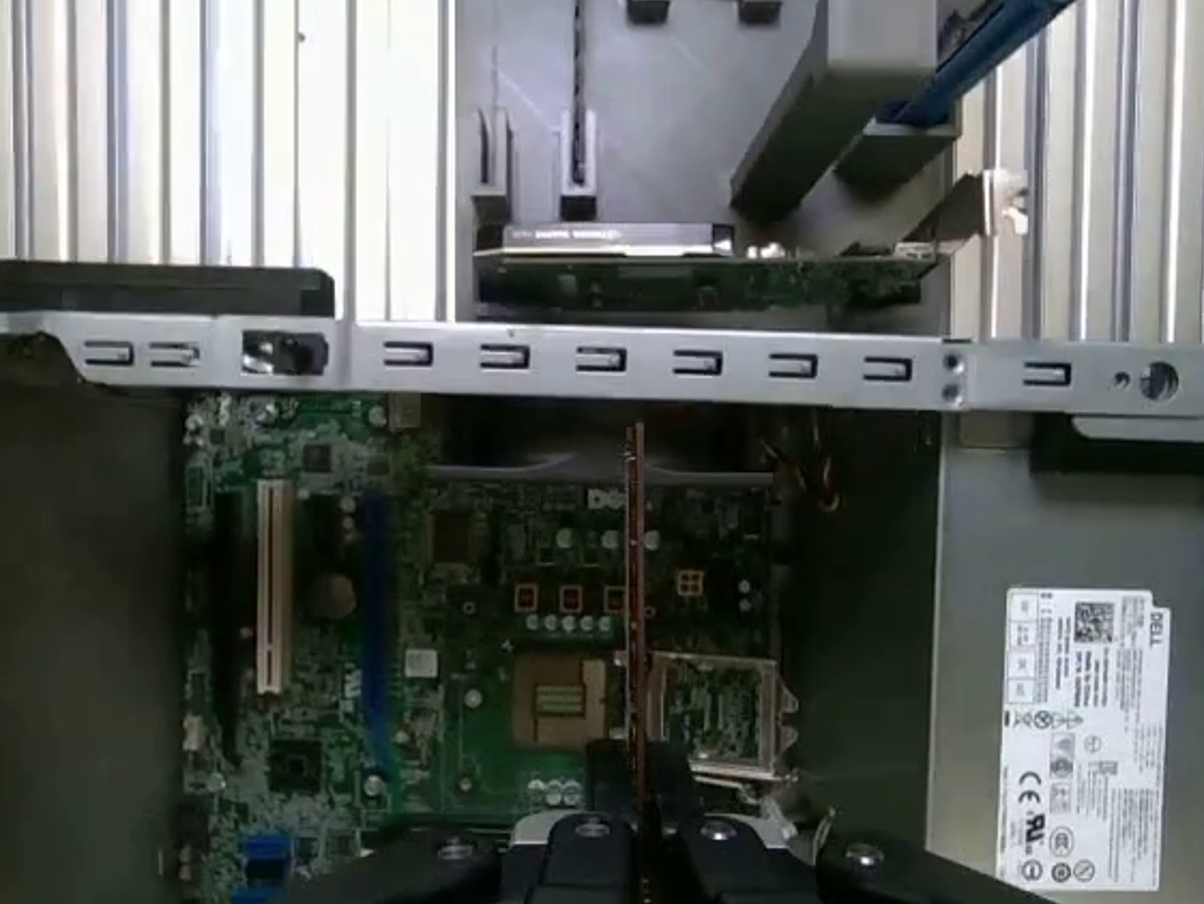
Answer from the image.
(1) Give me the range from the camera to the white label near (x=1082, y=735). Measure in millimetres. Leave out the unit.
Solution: 214
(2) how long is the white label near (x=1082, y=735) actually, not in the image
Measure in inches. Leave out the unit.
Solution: 3.1
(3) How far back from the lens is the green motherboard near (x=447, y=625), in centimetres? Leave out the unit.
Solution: 35.4
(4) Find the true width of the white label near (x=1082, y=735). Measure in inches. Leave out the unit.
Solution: 1.7
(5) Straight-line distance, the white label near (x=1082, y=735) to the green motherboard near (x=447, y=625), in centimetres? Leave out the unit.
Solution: 23.0
